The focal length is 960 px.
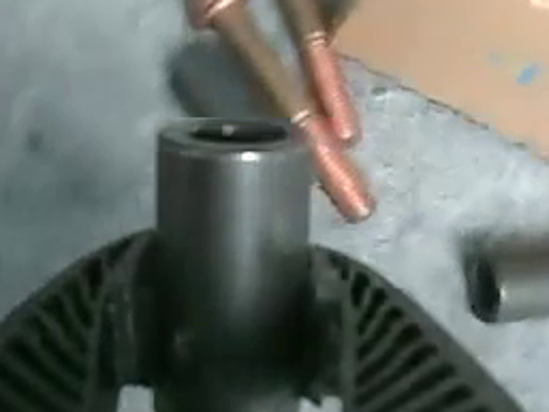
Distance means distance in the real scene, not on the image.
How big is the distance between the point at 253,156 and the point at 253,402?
0.093ft

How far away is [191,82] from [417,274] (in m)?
0.07

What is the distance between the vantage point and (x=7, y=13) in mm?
239

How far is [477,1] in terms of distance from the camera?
8.51 inches

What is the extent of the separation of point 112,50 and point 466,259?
10.4cm

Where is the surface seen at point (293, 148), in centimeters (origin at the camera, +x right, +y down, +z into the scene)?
(0.2, -0.6, 10.7)

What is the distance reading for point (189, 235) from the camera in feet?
0.36

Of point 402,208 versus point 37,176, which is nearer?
point 37,176

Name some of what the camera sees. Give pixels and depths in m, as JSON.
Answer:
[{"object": "upright dark sleeve", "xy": [229, 214], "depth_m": 0.105}]

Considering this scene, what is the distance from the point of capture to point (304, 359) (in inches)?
4.55

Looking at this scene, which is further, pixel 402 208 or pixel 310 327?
pixel 402 208

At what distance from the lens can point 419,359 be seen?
105 mm

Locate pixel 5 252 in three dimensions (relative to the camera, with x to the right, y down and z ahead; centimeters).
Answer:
(-5.9, 1.0, 21.6)

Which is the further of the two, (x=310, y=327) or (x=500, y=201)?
(x=500, y=201)

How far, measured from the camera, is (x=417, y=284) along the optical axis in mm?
238

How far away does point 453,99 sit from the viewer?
250 millimetres

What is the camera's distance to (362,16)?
0.767 feet

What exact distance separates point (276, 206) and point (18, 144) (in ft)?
0.45
